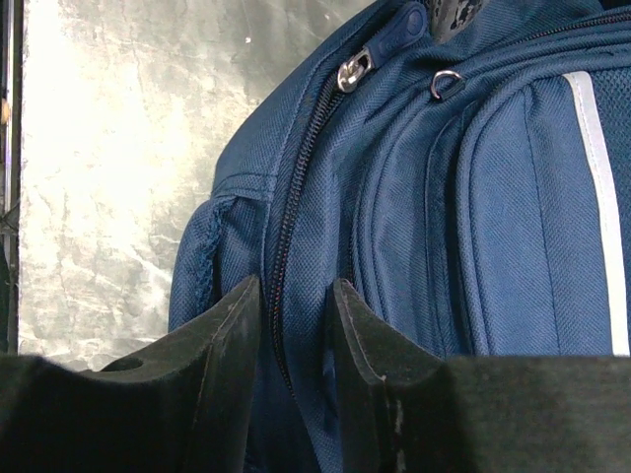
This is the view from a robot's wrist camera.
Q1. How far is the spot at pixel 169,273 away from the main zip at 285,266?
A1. 66 mm.

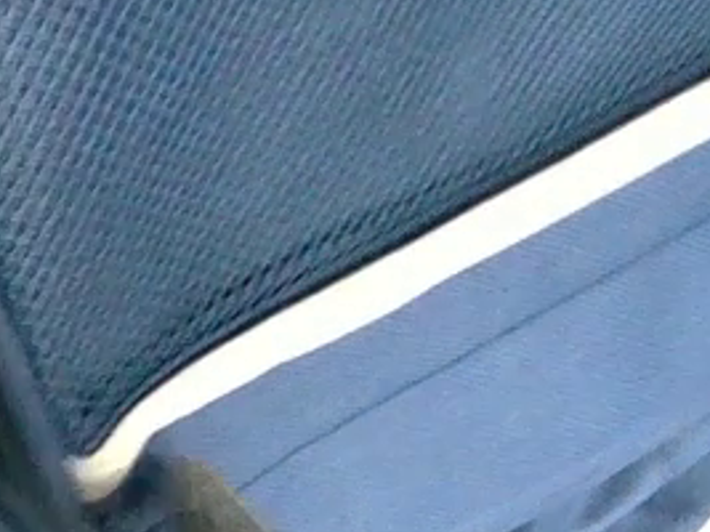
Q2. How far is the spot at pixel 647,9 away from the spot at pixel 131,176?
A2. 82 mm.

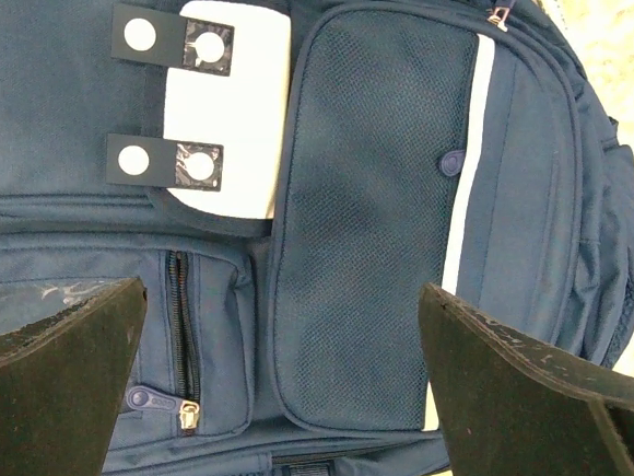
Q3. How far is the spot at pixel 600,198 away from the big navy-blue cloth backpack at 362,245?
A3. 154 mm.

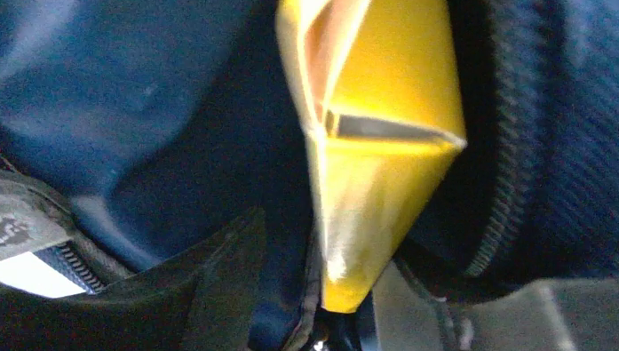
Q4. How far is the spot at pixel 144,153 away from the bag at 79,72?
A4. 20 mm.

